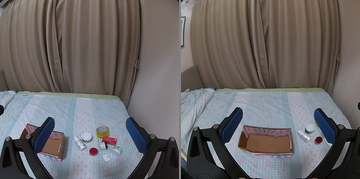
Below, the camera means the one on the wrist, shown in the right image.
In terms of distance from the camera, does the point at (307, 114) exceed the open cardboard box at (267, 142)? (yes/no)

Yes.

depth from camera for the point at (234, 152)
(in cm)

Approximately 42.1 cm.

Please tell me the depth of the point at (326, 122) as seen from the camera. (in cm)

Approximately 7.2 cm.

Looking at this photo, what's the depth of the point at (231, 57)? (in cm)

Approximately 83.6 cm.

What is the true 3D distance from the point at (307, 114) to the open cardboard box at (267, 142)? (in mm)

Approximately 401 mm.

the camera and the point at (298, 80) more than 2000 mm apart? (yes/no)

No.

